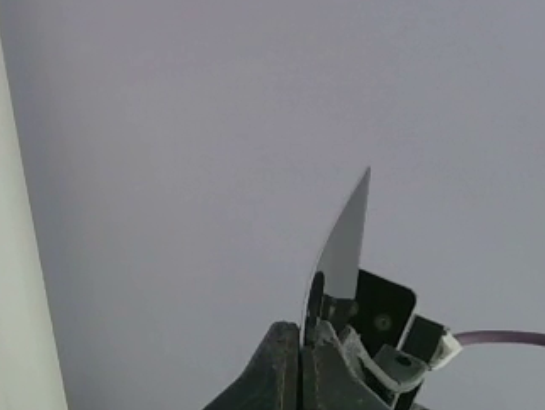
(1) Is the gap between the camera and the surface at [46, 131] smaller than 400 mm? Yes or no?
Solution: no
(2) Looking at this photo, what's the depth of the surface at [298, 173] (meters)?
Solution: 0.770 m
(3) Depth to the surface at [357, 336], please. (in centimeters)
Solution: 31.1 cm
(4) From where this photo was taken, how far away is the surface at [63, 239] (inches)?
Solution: 30.4 in
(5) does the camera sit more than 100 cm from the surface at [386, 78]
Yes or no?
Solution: no
